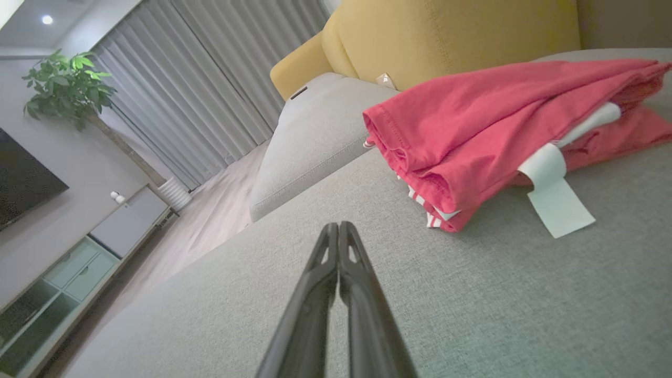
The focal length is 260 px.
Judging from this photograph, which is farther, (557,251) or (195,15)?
(195,15)

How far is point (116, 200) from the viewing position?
273.3 cm

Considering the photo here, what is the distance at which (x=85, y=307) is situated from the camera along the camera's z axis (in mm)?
1724

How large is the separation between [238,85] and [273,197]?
334.2 cm

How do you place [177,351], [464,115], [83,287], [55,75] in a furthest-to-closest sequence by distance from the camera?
1. [55,75]
2. [83,287]
3. [177,351]
4. [464,115]

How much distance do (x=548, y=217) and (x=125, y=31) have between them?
4.42 meters

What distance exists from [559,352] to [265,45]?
152.61 inches

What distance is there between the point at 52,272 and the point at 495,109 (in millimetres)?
2538

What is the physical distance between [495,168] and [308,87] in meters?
2.08

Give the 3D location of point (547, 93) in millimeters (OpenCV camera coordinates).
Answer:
(153, -84, 182)

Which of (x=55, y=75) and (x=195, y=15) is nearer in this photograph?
(x=55, y=75)

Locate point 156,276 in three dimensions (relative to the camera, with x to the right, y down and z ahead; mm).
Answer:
(-1287, 475, 1820)

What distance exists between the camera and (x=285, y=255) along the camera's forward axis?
0.30m

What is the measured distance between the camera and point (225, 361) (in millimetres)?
231

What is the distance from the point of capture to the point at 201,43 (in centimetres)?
311.2

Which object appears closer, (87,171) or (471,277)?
(471,277)

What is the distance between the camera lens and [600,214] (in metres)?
0.16

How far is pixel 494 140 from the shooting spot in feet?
0.58

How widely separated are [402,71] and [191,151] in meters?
3.81

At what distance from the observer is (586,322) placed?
0.12 meters

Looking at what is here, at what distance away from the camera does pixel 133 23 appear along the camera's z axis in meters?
2.93

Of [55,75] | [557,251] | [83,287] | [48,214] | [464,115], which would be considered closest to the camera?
[557,251]

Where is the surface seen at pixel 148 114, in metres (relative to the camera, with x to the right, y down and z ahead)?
(-2.537, -1.295, 3.430)
